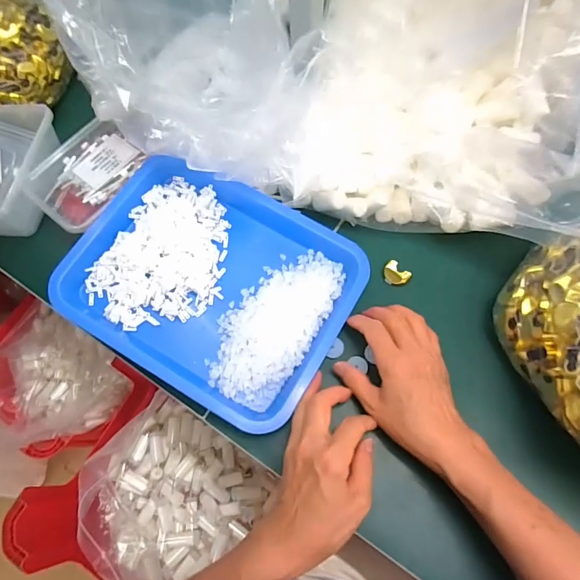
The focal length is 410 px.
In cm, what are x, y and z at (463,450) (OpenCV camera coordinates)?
(13.7, 12.9, 33.3)

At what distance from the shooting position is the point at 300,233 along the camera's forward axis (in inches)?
18.38

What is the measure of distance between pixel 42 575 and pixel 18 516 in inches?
27.45

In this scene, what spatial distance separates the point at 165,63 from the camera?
19.32 inches

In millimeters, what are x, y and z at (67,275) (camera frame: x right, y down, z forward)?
(-236, -15, 418)

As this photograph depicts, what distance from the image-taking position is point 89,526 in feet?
1.815

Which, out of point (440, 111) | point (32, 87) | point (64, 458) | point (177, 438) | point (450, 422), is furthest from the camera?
point (64, 458)

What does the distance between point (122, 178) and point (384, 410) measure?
1.246 feet

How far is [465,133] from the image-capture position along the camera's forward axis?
45.5 centimetres

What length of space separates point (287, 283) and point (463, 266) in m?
0.190

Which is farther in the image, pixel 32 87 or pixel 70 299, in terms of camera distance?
pixel 32 87

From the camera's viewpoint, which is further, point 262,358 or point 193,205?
point 193,205

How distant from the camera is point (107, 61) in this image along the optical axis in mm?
364

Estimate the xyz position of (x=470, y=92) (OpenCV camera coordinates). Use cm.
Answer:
(18.9, -20.8, 45.5)

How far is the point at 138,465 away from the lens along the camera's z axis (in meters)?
0.666

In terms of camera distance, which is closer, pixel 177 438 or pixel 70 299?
pixel 70 299

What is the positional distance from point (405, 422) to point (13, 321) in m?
0.879

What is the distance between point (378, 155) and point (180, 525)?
0.622m

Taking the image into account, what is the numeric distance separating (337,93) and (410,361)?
1.007ft

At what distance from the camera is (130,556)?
629 mm

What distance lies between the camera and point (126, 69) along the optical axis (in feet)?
1.224

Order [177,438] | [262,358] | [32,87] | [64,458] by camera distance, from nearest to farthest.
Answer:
1. [262,358]
2. [32,87]
3. [177,438]
4. [64,458]

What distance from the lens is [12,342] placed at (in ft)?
2.788
